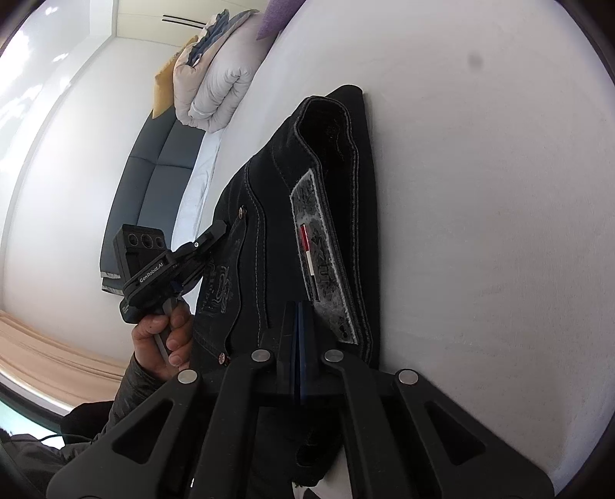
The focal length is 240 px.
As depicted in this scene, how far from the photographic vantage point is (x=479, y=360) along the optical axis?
0.063 meters

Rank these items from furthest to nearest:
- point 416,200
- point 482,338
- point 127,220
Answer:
point 127,220 > point 416,200 > point 482,338

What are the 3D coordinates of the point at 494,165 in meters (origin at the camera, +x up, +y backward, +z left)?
(0.034, -0.068, -0.076)

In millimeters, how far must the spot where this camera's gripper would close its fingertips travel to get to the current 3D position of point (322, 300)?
17

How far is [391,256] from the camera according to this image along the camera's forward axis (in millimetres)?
110

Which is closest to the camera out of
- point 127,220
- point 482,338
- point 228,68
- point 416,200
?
point 482,338

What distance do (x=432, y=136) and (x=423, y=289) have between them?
0.244 feet

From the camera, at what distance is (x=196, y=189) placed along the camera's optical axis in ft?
4.014

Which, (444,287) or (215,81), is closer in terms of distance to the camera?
(444,287)

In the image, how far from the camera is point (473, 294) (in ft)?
0.237

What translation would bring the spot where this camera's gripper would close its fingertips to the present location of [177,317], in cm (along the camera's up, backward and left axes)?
(-4.7, -13.1, 15.8)

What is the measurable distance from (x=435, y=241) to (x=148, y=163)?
195.4 cm

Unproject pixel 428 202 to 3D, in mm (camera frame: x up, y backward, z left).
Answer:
(22, -97, -56)

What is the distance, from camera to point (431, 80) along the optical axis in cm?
9.4

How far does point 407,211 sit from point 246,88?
42.48 inches

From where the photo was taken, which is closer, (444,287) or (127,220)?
(444,287)

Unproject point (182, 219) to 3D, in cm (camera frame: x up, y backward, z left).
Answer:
(16.8, -119.9, 67.4)

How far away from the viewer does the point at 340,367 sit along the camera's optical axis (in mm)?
76

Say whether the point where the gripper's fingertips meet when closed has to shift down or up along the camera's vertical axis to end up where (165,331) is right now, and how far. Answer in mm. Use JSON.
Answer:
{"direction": "down", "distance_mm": 68}

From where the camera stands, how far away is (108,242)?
4.125 feet

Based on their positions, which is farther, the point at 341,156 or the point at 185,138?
the point at 185,138

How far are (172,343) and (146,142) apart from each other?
6.161ft

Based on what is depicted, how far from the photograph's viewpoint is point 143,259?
0.275 metres

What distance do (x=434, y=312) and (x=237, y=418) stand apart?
81mm

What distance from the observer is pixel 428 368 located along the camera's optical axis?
0.080m

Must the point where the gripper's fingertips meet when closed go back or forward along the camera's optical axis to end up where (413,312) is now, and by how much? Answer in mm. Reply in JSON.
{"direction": "back", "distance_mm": 35}

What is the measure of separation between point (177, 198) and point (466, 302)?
1788mm
